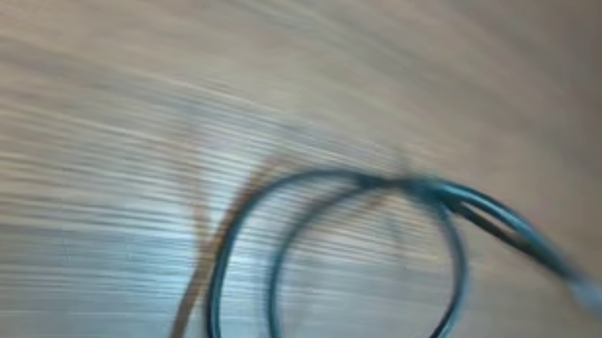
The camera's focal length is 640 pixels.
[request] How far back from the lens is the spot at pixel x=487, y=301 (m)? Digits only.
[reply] 0.453
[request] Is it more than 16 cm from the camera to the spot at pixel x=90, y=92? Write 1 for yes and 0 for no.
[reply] 1
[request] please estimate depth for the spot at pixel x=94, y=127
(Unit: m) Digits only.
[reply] 0.224
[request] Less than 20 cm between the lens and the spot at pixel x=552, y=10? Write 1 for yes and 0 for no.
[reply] 0
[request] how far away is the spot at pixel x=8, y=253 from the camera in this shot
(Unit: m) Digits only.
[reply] 0.201
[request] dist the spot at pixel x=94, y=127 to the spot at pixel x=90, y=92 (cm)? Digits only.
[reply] 1.3
